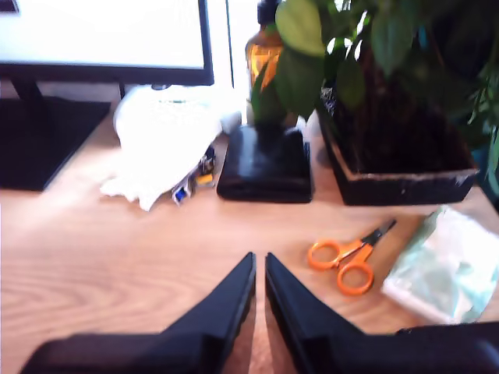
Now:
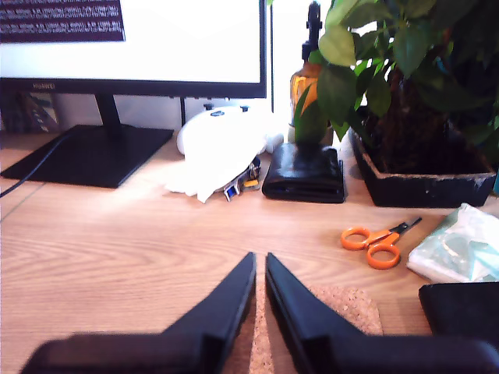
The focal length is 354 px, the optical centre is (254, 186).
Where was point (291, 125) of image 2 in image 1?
[249, 101]
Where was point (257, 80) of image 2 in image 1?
[202, 66]
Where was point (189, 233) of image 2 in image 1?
[132, 255]
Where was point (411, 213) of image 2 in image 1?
[385, 213]
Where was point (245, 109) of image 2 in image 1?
hidden
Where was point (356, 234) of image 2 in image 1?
[325, 247]
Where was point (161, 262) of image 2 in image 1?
[96, 301]
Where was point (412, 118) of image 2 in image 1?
[387, 99]
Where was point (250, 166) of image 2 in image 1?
[202, 159]
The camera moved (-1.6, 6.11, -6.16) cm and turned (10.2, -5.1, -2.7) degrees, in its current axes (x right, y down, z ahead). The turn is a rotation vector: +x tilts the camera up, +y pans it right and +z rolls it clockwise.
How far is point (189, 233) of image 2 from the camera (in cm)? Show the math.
Same point in image 1: (132, 255)
Lens distortion: small
Corrected for the turn = (132, 255) rotated by (-10.2, 5.1, 2.7) degrees = (157, 315)
Shift in y = 315 − 233 = 82 px
Pixels from centre = 315 − 186 = 129 px
Depth = (focal length × move down − pixels from centre × move ahead) / shift = (354 × 6.11 − 129 × (-6.16)) / 82 = (2162.94 − (-794.64)) / 82 = 2957.58 / 82 = 36.1 cm
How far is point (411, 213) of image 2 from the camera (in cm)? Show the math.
Same point in image 1: (385, 213)
Lens distortion: small
Corrected for the turn = (385, 213) rotated by (-10.2, 5.1, 2.7) degrees = (424, 288)
Shift in y = 288 − 213 = 75 px
Pixels from centre = 288 − 186 = 102 px
Depth = (focal length × move down − pixels from centre × move ahead) / shift = (354 × 6.11 − 102 × (-6.16)) / 75 = (2162.94 − (-628.32)) / 75 = 2791.26 / 75 = 37.2 cm
